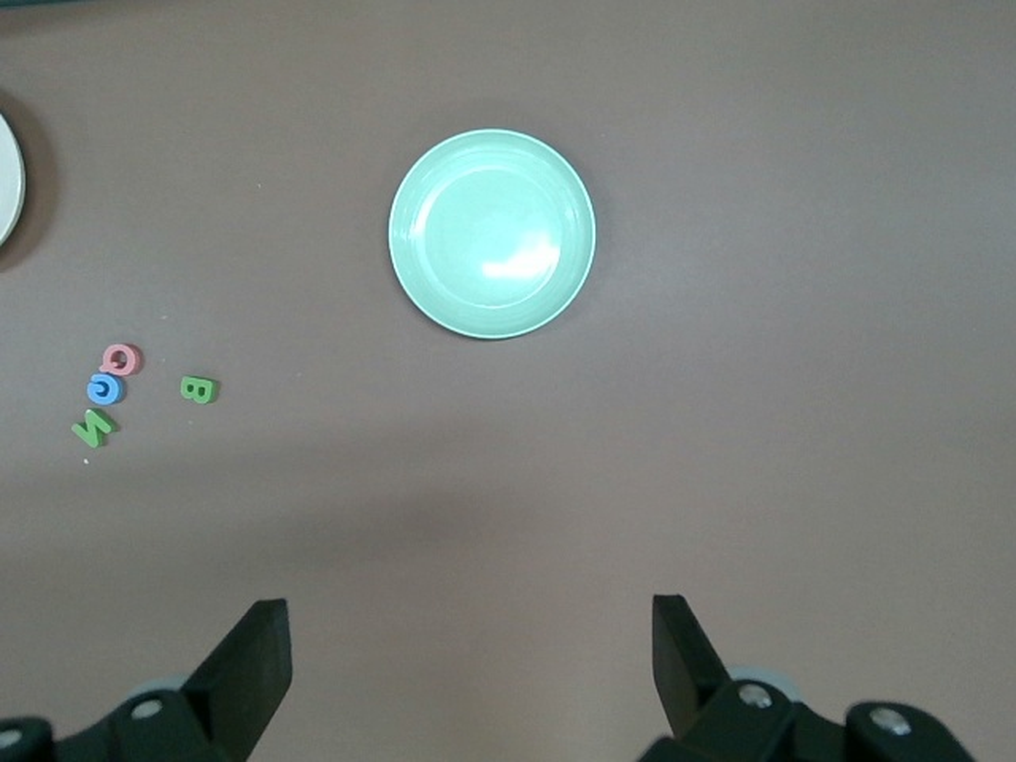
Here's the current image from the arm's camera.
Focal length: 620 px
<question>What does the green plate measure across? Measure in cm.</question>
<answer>19.8 cm</answer>
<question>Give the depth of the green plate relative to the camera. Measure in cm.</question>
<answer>60.5 cm</answer>
